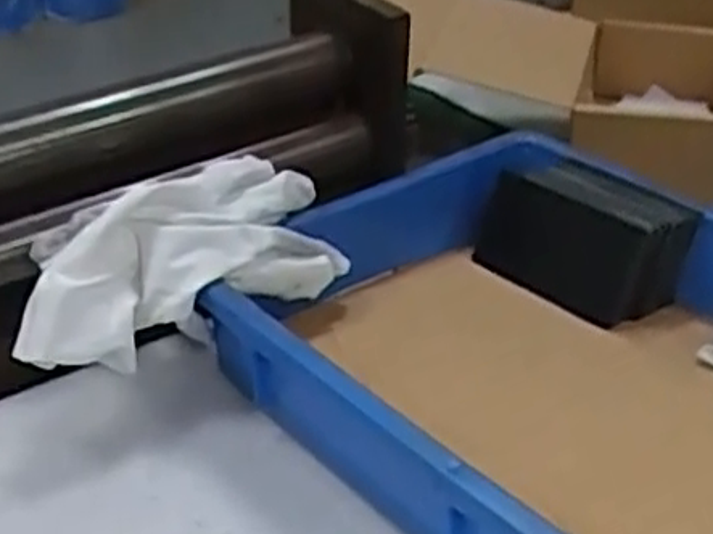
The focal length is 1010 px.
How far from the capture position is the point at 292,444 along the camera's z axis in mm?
456

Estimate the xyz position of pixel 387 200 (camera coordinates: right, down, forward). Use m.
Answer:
(0.016, -0.034, 0.521)

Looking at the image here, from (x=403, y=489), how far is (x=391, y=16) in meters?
0.24

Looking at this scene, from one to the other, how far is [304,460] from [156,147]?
180 mm

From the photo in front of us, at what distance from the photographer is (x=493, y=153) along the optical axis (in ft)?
1.80

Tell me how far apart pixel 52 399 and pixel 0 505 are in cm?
6.5

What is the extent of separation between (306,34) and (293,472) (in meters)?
0.25

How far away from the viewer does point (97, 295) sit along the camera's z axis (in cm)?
44.1

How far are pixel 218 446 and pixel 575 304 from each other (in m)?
0.19

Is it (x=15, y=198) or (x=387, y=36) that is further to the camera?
(x=387, y=36)

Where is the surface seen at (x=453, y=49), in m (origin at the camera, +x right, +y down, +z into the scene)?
(0.061, -0.138, 0.642)

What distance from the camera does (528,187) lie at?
524mm

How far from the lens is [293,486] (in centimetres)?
43.2

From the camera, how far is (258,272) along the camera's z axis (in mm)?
461

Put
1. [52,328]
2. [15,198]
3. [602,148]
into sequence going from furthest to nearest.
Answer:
[602,148] → [15,198] → [52,328]

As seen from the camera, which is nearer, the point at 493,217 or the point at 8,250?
the point at 8,250

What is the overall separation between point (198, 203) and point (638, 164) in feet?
0.89

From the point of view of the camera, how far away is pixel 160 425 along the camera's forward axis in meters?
0.47

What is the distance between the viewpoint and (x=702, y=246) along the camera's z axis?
510 mm

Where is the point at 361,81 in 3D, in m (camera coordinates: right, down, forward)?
(0.003, -0.102, 0.554)

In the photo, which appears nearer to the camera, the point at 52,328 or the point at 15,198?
the point at 52,328

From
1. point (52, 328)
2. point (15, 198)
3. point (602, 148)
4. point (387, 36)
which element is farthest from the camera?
point (602, 148)

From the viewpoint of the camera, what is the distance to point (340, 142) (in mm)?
569
